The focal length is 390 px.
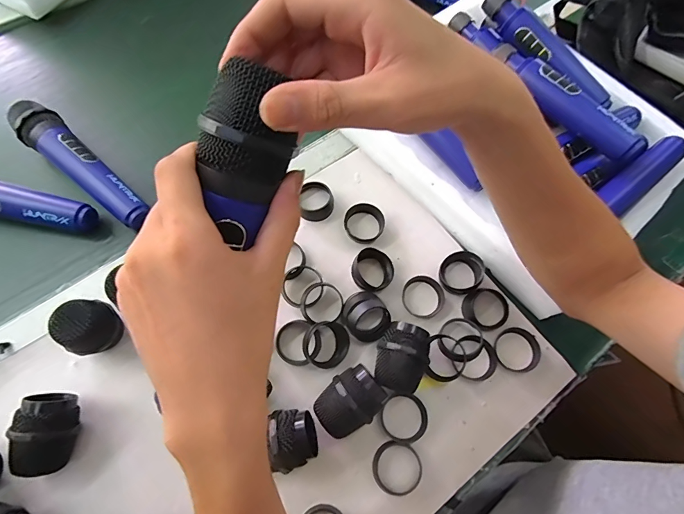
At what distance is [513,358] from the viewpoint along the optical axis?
39.2 cm

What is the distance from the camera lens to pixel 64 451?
32.9 cm

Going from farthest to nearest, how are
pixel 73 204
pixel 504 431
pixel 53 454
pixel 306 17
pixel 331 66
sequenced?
pixel 73 204 → pixel 504 431 → pixel 53 454 → pixel 331 66 → pixel 306 17

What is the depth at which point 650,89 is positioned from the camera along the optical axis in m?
0.53

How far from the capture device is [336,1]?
6.80 inches

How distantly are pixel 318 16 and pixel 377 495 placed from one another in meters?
0.36

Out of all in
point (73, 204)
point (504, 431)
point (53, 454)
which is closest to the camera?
point (53, 454)

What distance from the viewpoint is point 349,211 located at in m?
0.43

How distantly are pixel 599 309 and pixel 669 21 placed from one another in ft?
1.57

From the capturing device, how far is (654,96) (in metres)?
0.52

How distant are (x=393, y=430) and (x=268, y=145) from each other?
11.66 inches

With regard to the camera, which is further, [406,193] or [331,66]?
[406,193]

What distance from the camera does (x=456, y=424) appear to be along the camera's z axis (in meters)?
0.37

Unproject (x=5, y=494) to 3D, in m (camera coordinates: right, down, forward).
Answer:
(-0.282, 0.199, 0.323)

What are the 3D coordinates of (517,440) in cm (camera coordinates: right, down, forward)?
(16.8, 17.6, 37.1)

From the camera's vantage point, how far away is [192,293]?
0.541 feet

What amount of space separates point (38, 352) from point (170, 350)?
299 mm

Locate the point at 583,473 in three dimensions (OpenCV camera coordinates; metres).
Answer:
(0.219, 0.196, 0.351)

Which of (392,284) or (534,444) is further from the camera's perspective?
(534,444)

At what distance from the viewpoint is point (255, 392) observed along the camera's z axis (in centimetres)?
18.4

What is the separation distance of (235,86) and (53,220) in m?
0.34

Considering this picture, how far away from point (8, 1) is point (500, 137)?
0.68 m

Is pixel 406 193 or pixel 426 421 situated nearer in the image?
pixel 426 421
